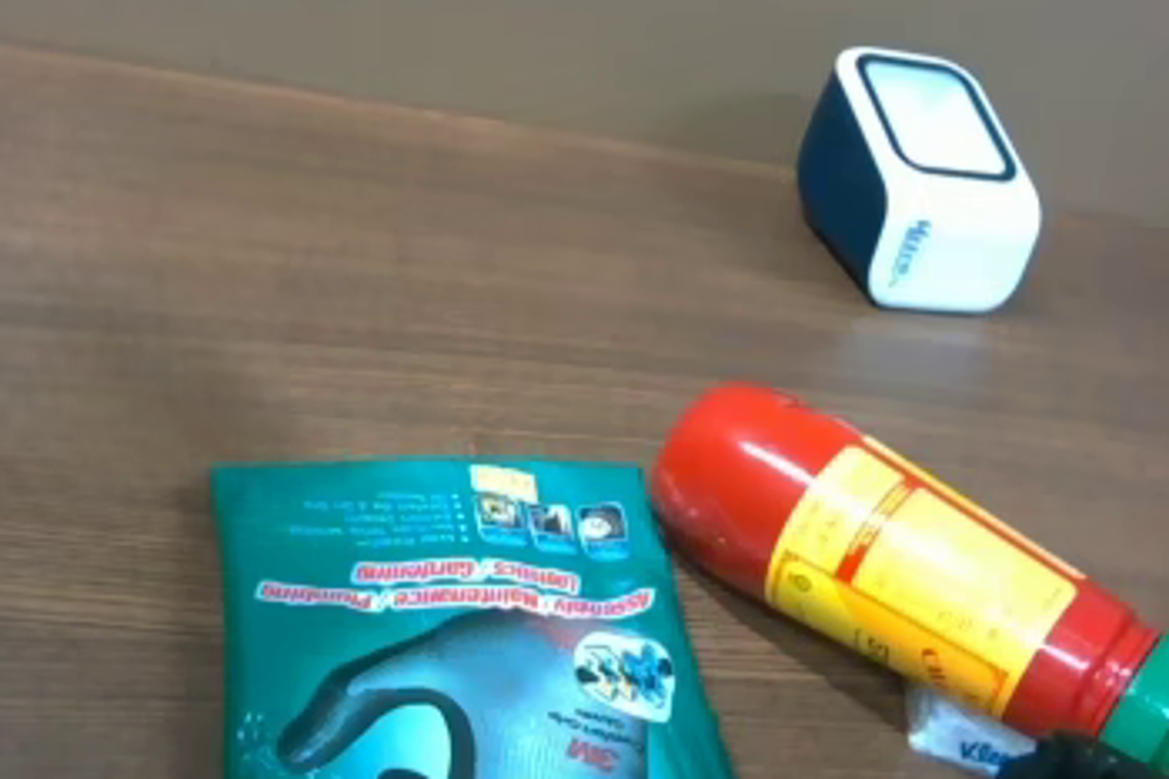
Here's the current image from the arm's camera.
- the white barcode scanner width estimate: 11.9 cm
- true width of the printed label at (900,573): 5.0 cm
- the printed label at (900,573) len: 7.2 cm
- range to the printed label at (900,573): 29.7 cm
